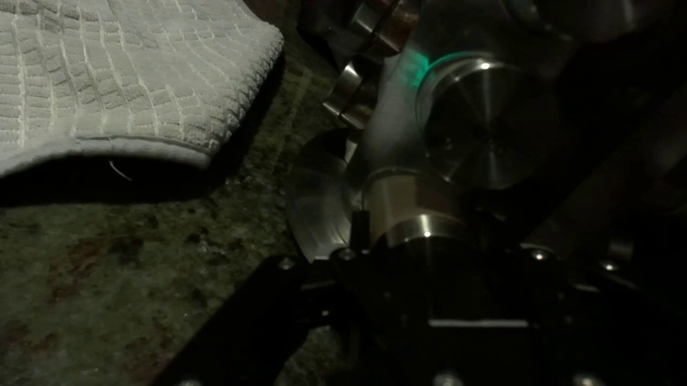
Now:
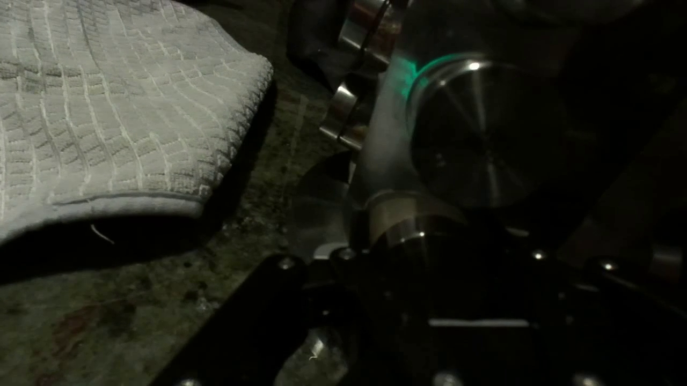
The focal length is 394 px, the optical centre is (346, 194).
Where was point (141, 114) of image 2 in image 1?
[156, 67]
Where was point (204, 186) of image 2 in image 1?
[213, 140]
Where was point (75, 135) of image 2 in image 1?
[94, 78]
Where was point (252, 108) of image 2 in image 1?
[262, 75]
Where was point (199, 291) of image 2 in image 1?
[201, 235]
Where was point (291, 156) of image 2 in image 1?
[293, 126]
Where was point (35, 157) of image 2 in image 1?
[53, 94]
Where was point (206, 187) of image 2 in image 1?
[215, 142]
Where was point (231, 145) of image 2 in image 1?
[240, 106]
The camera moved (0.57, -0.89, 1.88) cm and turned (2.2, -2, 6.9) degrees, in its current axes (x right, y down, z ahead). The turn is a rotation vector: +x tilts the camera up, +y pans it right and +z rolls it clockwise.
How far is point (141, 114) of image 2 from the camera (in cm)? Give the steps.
Same point in image 1: (156, 67)
Lens distortion: small
Corrected for the turn = (156, 67) rotated by (-2.2, 2, -6.9) degrees = (162, 108)
Shift in x = 162 - 141 = 21 px
Pixels from centre = 162 - 346 = -184 px
Depth = (focal length * move right - pixels from centre * move ahead) / shift = (394 * 0.57 - (-184) * 1.88) / 21 = (224.58 - (-345.92)) / 21 = 570.5 / 21 = 27.2 cm
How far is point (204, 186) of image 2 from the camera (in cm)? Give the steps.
Same point in image 1: (213, 140)
Lens distortion: small
Corrected for the turn = (213, 140) rotated by (-2.2, 2, -6.9) degrees = (224, 171)
Shift in x = 224 - 204 = 20 px
Pixels from centre = 224 - 346 = -122 px
Depth = (focal length * move right - pixels from centre * move ahead) / shift = (394 * 0.57 - (-122) * 1.88) / 20 = (224.58 - (-229.36)) / 20 = 453.94 / 20 = 22.7 cm
